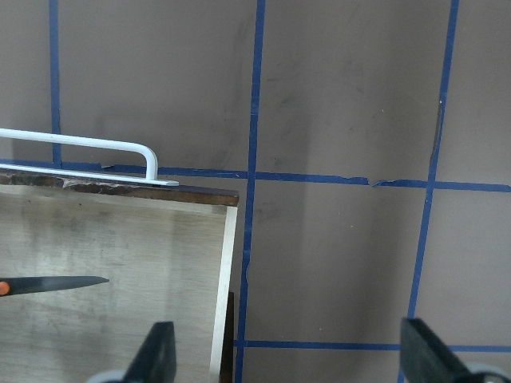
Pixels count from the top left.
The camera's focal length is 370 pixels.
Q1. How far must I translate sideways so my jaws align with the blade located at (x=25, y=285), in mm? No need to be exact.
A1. 198 left

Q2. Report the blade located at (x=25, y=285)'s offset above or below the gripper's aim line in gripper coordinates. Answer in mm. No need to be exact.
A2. 29 down

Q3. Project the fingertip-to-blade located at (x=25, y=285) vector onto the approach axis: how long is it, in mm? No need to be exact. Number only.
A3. 135

